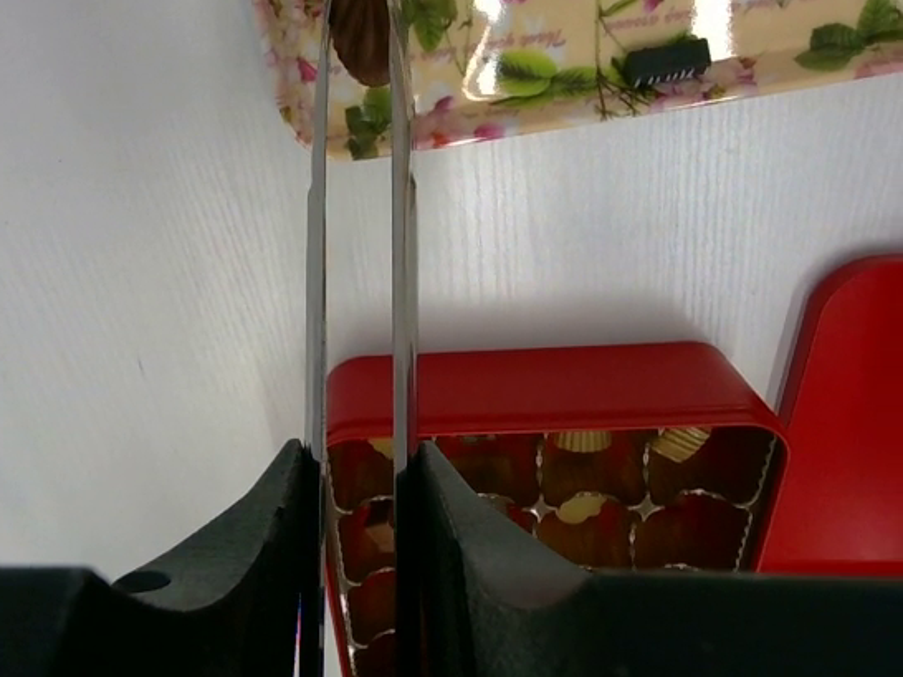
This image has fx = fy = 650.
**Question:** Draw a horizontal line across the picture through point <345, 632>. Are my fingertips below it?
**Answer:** no

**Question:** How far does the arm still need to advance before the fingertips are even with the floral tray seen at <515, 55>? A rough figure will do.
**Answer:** 15 centimeters

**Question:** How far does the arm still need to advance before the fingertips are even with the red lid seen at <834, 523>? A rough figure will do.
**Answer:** 7 centimeters

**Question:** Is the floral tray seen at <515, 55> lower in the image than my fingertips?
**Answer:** no

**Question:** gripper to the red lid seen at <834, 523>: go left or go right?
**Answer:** right

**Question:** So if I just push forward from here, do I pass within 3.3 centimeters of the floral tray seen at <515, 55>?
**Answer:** no

